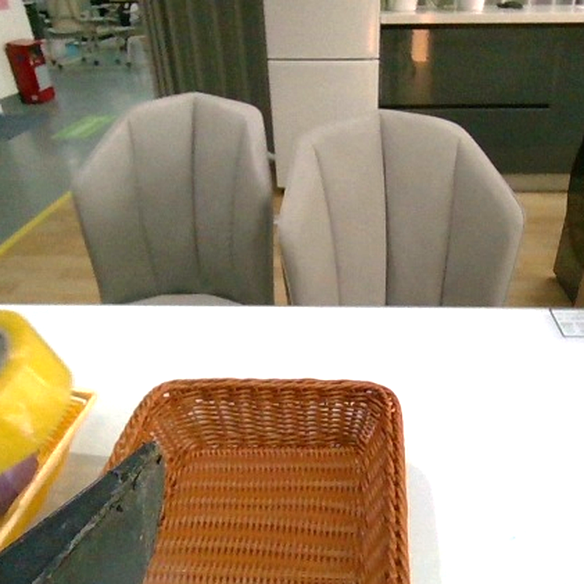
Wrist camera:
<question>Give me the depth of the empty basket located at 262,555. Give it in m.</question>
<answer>0.455</answer>
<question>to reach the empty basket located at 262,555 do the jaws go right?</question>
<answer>no</answer>
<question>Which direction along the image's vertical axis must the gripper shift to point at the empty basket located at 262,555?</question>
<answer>down</answer>
